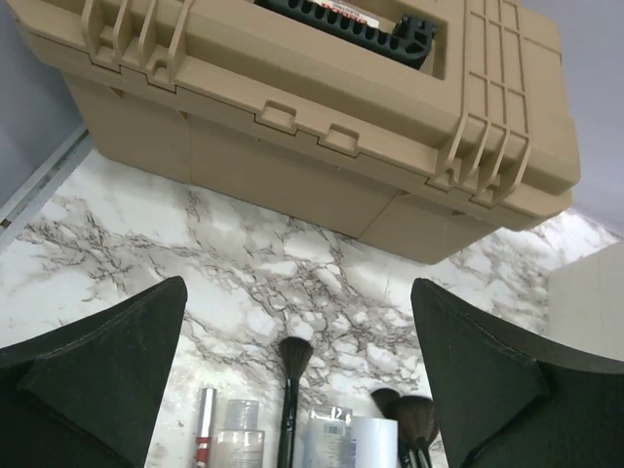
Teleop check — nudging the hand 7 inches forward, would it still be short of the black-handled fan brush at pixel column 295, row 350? No
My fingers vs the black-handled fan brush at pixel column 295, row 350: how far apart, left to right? 12 millimeters left
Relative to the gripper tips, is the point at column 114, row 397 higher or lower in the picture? Lower
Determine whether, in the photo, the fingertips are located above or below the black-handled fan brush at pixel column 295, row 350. Above
